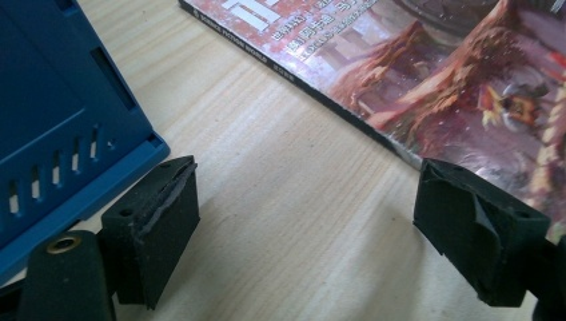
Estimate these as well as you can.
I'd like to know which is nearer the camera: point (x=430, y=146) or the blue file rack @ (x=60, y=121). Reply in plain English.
In the comparison between point (x=430, y=146) and the blue file rack @ (x=60, y=121), the closer to the camera is the blue file rack @ (x=60, y=121).
